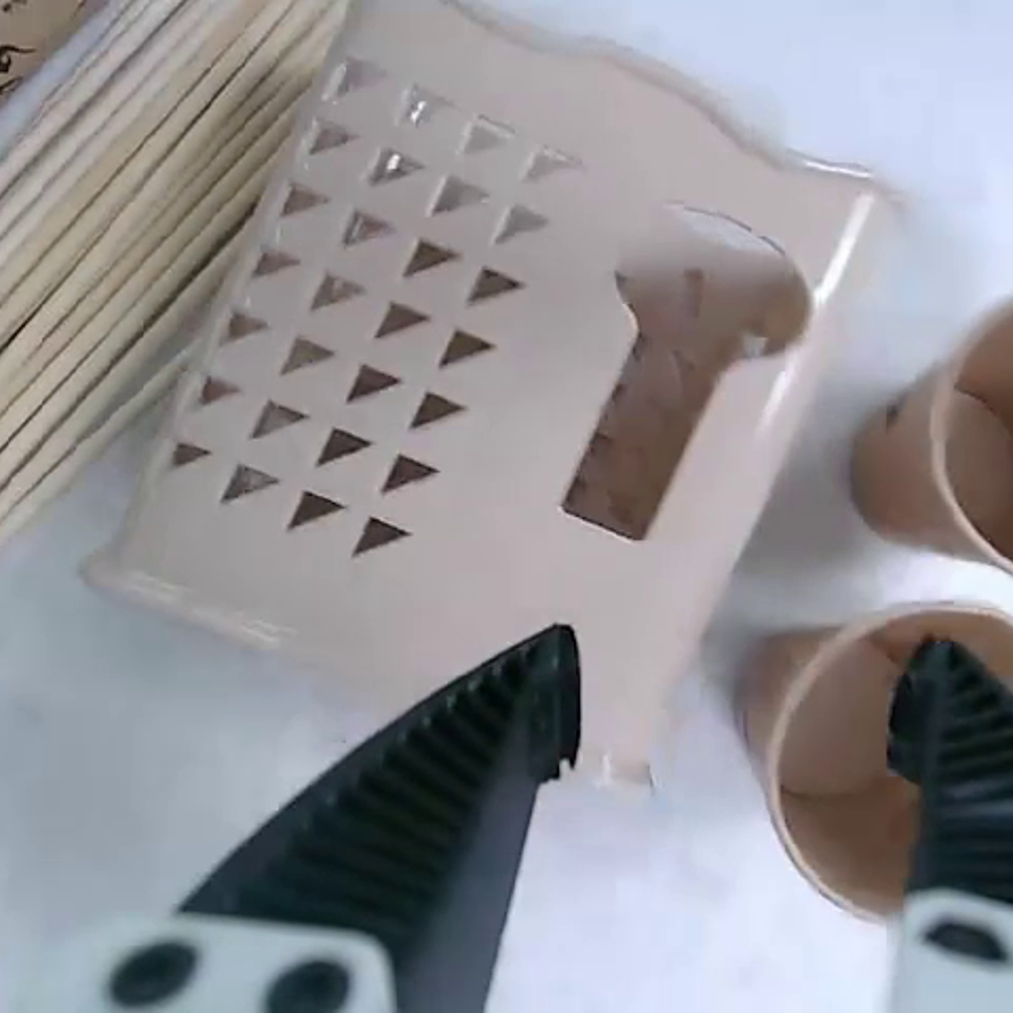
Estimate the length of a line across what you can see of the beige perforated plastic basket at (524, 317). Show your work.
Real size ≈ 13.3 cm
Edge pixels: (241, 263), (762, 498)
Size in pixels = √((762 − 241)² + (498 − 263)²) = 572 px
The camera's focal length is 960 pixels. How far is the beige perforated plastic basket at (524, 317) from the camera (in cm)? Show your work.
Depth = focal length × real size ÷ size in pixels = 960 × 13.3 ÷ 572 = 22.3 cm
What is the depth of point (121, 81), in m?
0.275
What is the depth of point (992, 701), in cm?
11.1
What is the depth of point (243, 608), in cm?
22.1
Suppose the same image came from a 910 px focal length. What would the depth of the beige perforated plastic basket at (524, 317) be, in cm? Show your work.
Depth = focal length × real size ÷ size in pixels = 910 × 13.3 ÷ 572 = 21.2 cm
